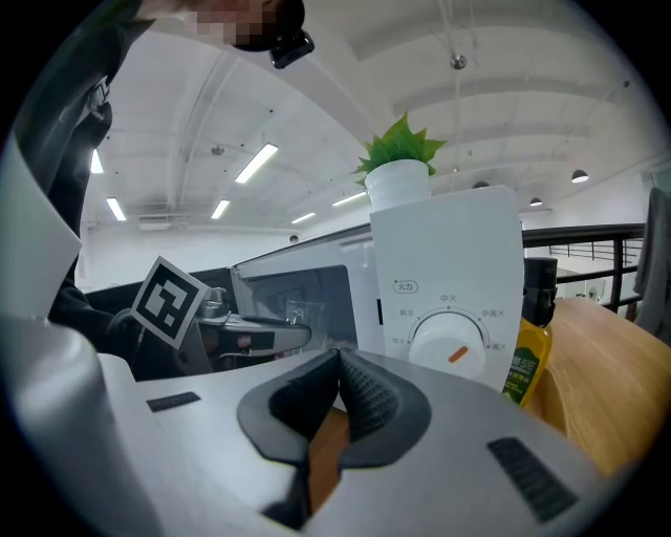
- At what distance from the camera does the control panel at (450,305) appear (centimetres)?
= 7.2
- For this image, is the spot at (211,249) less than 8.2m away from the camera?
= Yep.
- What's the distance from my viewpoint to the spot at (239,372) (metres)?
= 0.060
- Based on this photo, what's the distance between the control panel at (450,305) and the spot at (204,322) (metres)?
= 0.193
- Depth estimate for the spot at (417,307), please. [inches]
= 3.3
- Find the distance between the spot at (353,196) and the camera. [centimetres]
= 498.8
